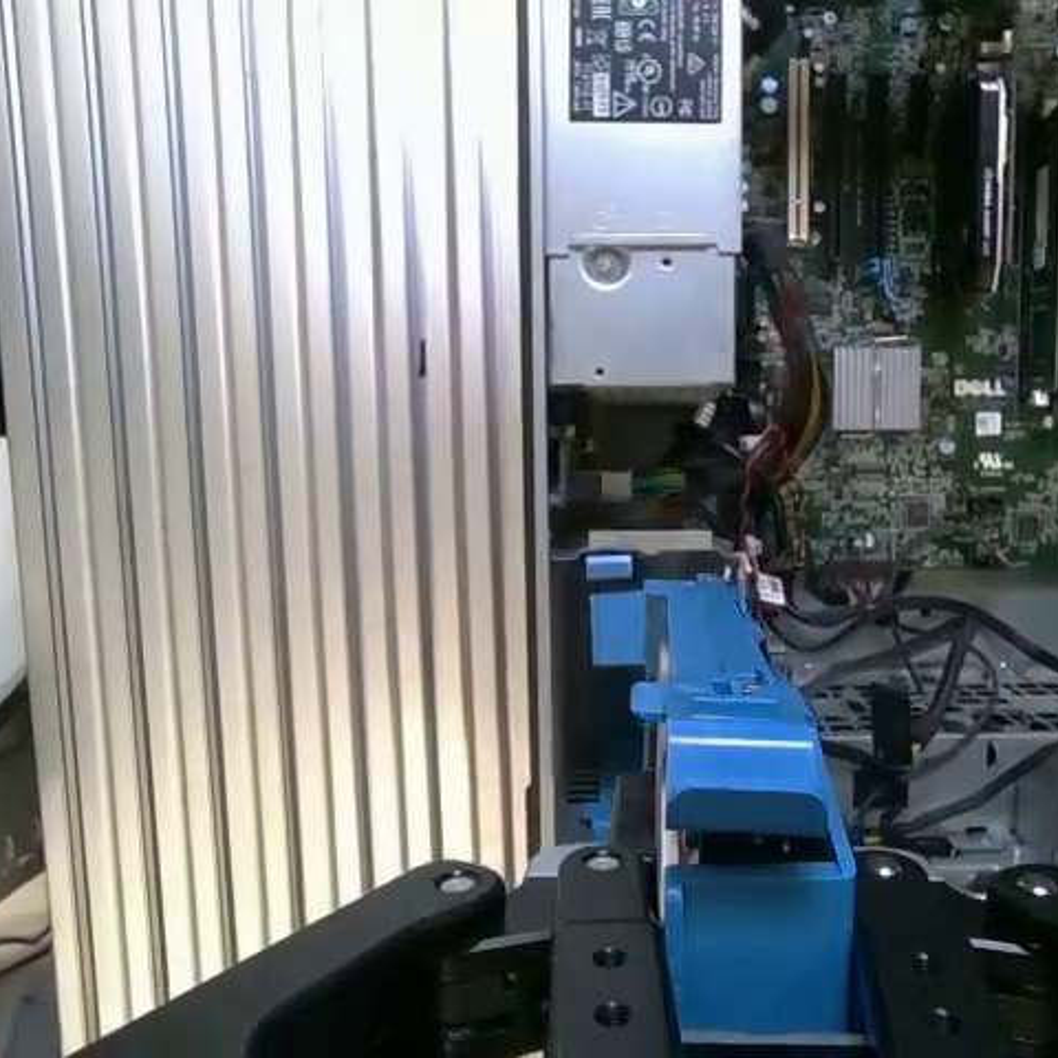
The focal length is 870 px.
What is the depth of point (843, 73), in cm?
42.0
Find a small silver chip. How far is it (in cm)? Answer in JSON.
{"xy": [873, 375], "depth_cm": 43.0}
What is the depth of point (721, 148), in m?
0.286
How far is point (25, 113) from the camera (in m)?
0.444
